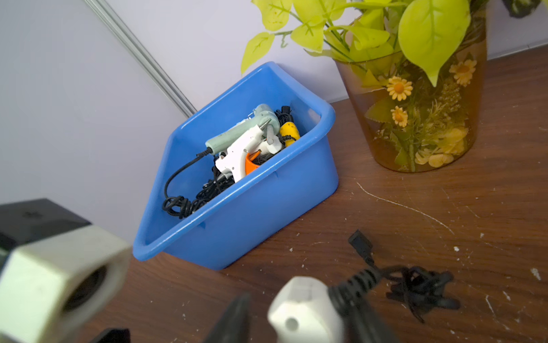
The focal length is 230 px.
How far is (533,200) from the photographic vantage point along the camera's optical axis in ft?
0.69

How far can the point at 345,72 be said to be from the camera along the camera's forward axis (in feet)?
0.85

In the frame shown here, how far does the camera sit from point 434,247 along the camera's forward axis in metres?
0.23

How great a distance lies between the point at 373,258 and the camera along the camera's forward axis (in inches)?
10.28

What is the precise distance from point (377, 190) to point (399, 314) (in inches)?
6.11

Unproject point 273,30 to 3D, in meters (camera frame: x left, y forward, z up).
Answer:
(-0.001, 0.256, 0.144)

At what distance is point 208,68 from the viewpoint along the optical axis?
25.67 inches

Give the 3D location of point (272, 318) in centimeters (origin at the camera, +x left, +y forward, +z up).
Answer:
(0.0, 8.2, -5.1)

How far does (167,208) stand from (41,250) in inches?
12.30

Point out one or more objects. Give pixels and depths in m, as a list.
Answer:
- blue storage box [246, 218]: 0.323 m

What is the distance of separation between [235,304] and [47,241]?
0.233 feet

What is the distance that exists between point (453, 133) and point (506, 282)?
0.16 m

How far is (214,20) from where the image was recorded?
1.787 ft

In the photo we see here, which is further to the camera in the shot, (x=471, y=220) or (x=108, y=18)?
(x=108, y=18)

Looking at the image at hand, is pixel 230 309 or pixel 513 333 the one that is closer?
pixel 230 309

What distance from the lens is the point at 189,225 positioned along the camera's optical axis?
28.5 cm

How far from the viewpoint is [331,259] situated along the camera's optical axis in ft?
0.95
